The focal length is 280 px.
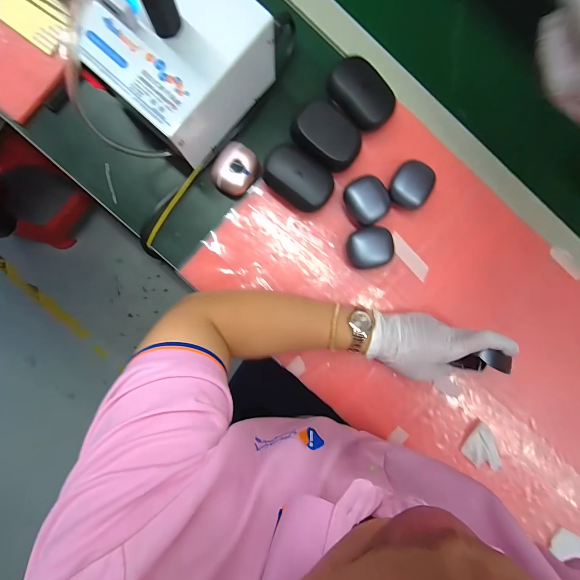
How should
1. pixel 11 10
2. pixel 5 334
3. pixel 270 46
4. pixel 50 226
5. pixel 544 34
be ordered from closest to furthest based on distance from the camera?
pixel 544 34
pixel 270 46
pixel 11 10
pixel 50 226
pixel 5 334

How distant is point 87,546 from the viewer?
0.141 m

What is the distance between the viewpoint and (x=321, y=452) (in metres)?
0.261

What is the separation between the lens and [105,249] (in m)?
1.011

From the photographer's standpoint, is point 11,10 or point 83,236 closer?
point 11,10

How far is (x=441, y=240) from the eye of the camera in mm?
366

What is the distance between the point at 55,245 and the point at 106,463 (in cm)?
115.4

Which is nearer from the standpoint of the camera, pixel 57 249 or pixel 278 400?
pixel 278 400

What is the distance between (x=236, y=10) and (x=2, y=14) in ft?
0.986

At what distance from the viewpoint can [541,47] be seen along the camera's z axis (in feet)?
0.804

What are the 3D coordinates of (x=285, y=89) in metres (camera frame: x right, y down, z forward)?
(-0.005, -0.262, 0.370)

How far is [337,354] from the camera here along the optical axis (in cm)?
36.6

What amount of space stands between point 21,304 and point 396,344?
156.4 centimetres

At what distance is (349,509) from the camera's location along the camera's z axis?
179 mm

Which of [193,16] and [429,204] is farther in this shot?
[429,204]

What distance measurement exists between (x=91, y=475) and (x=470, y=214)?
1.458 ft

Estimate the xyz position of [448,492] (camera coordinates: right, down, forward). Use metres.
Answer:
(0.138, 0.175, 0.245)

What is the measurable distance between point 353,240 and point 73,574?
0.341 meters

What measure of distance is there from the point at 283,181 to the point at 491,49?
62.4cm

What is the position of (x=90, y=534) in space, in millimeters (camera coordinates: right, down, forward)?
(-101, 124, 144)

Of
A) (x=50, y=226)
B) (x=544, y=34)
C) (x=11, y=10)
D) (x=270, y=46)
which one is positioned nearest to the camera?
(x=544, y=34)

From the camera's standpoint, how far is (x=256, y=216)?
0.360 meters

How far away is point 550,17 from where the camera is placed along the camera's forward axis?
0.234m
